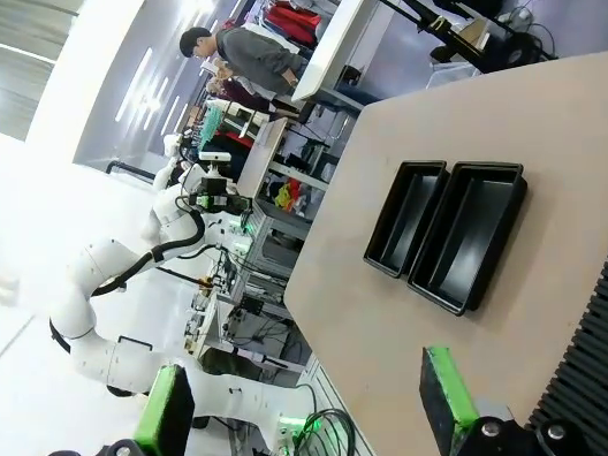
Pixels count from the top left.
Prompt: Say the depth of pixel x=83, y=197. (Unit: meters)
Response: 3.85

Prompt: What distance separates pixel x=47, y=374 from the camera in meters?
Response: 3.17

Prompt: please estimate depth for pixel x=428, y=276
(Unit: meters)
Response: 0.56

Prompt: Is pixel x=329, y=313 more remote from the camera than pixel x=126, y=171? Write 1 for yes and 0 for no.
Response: 0

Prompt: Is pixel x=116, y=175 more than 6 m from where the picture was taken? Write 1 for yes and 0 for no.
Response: 0

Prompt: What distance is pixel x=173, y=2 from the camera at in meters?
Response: 4.65

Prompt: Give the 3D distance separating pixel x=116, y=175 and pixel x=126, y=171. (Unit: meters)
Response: 0.24

